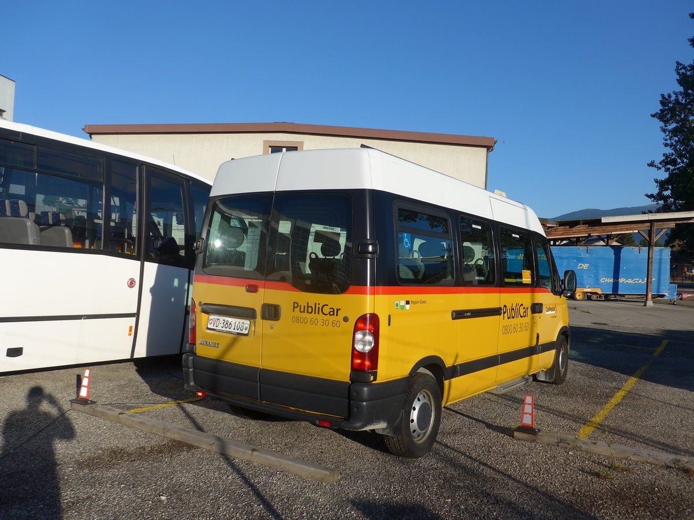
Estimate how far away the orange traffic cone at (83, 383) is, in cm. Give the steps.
Endpoints: (88, 368), (83, 400)
True size ≈ 35.5 cm
Size in pixels = sqrt((88 - 83)^2 + (400 - 368)^2) = 32 px
Focal length ≈ 530 px
Distance = focal length * true size / size in pixels = 530 * 35.5 / 32 = 588.0 cm
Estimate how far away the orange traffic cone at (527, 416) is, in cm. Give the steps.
Endpoints: (533, 395), (523, 432)
True size ≈ 39.3 cm
Size in pixels = sqrt((533 - 523)^2 + (432 - 395)^2) = 38 px
Distance = focal length * true size / size in pixels = 530 * 39.3 / 38 = 548.1 cm
